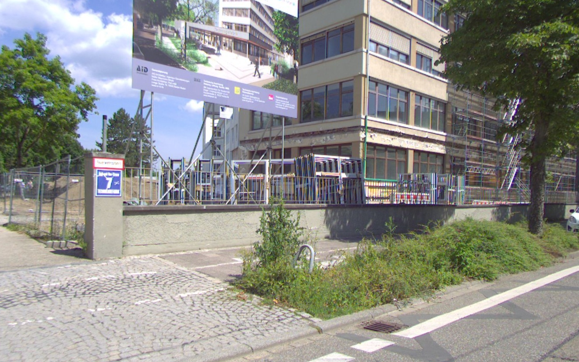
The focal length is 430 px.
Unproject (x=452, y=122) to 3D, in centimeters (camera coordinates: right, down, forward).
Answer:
(1346, -463, 3718)

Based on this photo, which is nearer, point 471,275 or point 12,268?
point 12,268

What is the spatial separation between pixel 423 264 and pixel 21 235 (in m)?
10.5

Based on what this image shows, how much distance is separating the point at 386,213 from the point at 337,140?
15.8m

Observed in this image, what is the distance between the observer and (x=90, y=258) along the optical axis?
311 inches

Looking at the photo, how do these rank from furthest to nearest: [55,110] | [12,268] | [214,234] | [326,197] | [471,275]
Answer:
[55,110], [326,197], [214,234], [471,275], [12,268]

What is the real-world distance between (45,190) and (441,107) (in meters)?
32.0

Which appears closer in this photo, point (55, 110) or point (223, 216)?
point (223, 216)

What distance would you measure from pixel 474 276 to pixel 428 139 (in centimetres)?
2795

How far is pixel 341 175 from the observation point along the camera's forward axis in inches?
590

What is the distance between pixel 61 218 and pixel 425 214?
1229 centimetres

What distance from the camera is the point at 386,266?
775 centimetres

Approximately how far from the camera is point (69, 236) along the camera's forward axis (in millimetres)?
10087

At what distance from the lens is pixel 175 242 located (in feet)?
30.1

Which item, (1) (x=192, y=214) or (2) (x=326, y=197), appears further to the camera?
(2) (x=326, y=197)

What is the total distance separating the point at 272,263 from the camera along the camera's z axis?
6.67m

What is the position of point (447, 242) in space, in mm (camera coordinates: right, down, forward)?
(3308, 1257, 9296)

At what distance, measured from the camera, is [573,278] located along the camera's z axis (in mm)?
8242

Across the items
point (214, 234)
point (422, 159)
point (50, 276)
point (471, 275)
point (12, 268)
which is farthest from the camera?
point (422, 159)

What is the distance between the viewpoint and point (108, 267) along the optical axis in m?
7.35

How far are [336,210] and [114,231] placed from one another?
6.73 metres

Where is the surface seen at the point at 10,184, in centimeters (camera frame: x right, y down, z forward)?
(-1001, 12, 1489)

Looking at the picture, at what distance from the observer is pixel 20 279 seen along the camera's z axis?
6.23 m
